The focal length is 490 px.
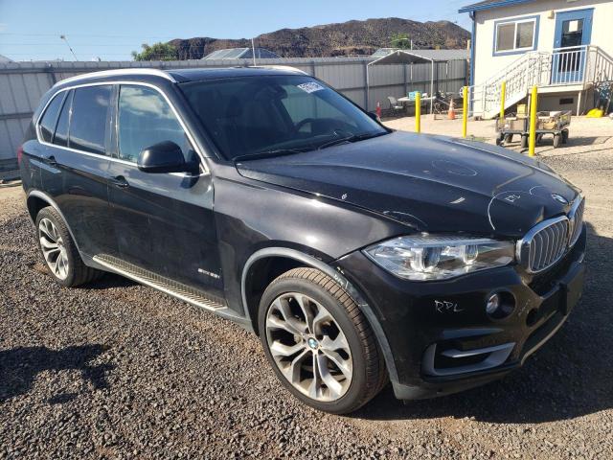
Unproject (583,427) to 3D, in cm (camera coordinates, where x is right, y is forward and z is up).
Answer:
(141, 249, -100)

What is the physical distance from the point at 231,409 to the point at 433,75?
1101 inches

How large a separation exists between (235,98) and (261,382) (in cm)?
198

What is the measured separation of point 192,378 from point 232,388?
1.00 feet

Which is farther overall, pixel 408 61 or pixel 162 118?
pixel 408 61

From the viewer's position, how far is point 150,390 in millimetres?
3057

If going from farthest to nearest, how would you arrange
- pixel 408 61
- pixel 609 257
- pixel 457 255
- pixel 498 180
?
pixel 408 61 → pixel 609 257 → pixel 498 180 → pixel 457 255

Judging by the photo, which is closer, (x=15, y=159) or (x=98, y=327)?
(x=98, y=327)

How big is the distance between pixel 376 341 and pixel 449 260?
0.54 metres

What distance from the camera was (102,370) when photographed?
10.9 feet

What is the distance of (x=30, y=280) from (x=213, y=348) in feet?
9.01

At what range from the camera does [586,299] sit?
12.2ft

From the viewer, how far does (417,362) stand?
234 cm

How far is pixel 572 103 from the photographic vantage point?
57.4 ft

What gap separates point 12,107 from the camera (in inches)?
571

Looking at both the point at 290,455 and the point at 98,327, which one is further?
the point at 98,327

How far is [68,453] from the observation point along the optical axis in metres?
2.57

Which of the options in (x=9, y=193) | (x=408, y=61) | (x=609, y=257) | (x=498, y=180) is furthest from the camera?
(x=408, y=61)

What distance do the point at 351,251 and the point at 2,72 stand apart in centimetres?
1567

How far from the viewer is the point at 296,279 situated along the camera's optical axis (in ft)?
8.50

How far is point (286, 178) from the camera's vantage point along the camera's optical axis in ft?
9.09

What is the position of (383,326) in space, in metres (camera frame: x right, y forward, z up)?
(0.37, 2.35, -0.46)

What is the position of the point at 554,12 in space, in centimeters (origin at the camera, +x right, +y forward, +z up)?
(872, 1727, 764)
